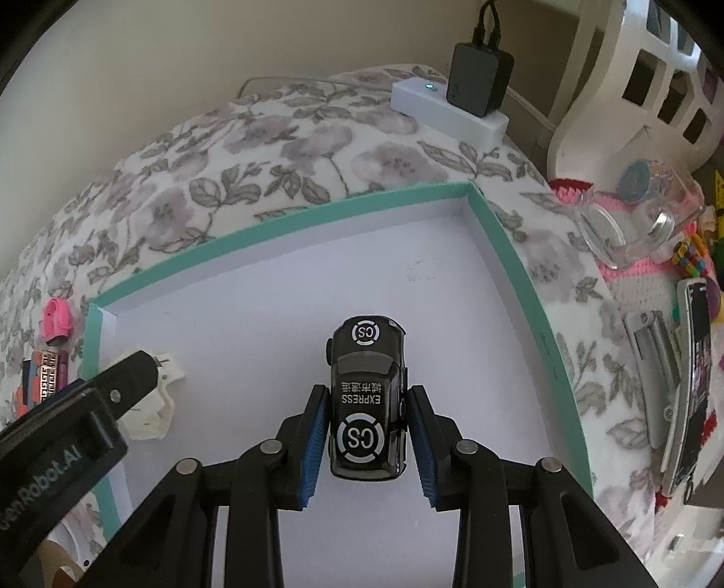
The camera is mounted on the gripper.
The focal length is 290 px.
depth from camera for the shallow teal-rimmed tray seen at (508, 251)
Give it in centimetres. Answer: roughly 14.9 cm
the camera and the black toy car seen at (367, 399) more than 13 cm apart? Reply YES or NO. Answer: NO
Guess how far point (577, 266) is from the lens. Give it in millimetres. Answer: roughly 173 mm
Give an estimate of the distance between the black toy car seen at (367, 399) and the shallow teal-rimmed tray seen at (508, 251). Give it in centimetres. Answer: roughly 11.5 cm
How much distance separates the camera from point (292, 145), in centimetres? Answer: roughly 24.0 cm
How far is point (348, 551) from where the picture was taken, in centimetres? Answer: roughly 10.6 cm
